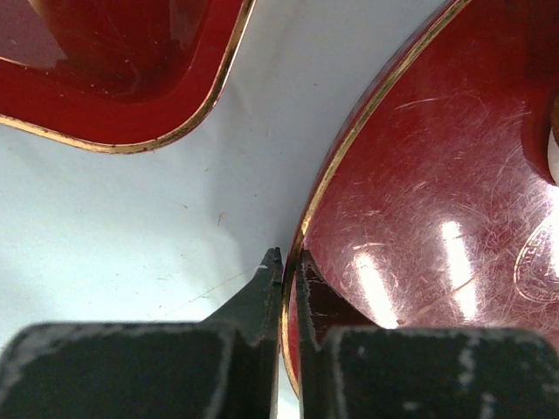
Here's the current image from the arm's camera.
How far must I translate sideways so my jaws align with the round plate at x=445, y=236? Use cm. A rough figure will do. -> Right: 7 cm
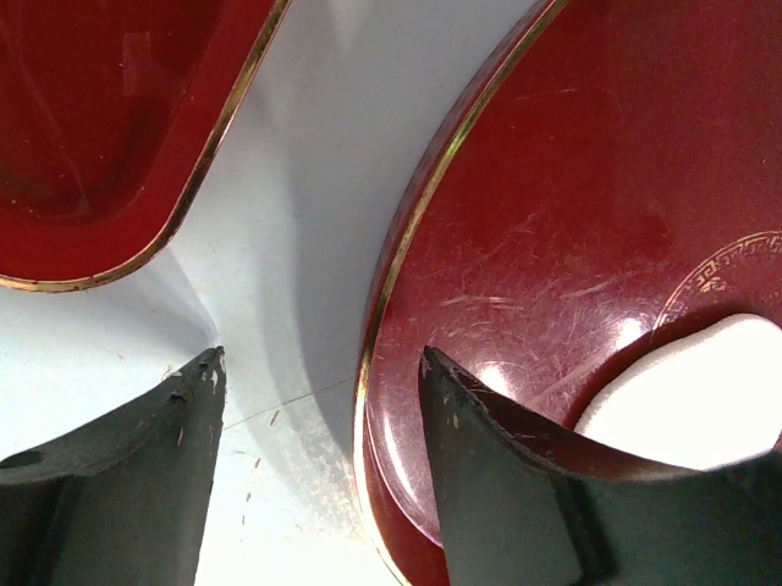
How far must I translate sideways so my jaws align with the round red plate at x=618, y=214? Use cm. A rough figure will do. -> Right: 9 cm
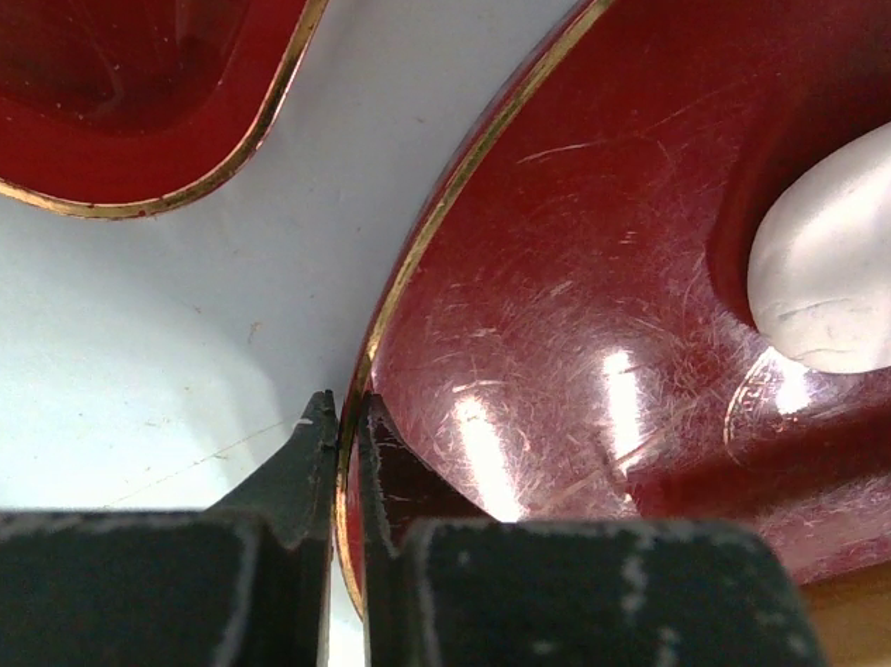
How far must I translate sideways so my jaws align with the red tray at x=90, y=100? Use cm. A rough figure will do. -> Left: 5 cm
